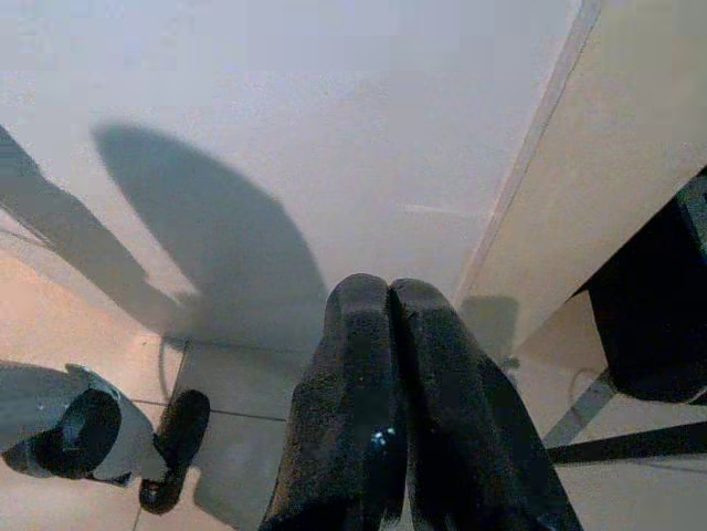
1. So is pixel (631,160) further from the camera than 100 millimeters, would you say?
yes
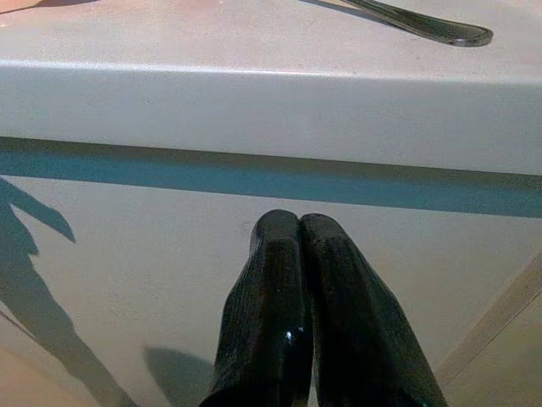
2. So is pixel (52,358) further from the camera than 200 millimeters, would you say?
yes
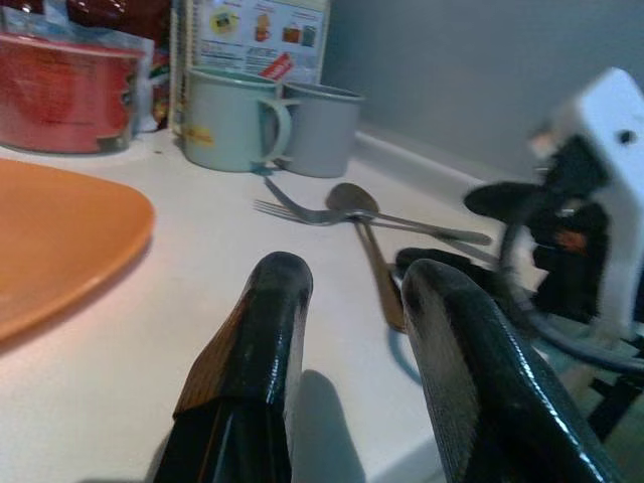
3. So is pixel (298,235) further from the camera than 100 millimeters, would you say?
yes
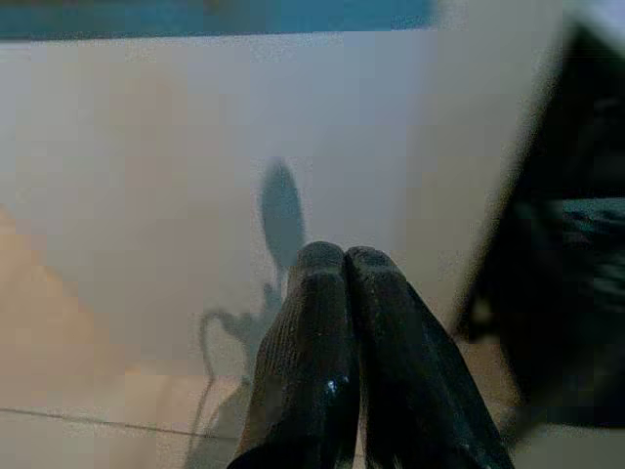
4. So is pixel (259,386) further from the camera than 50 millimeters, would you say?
yes
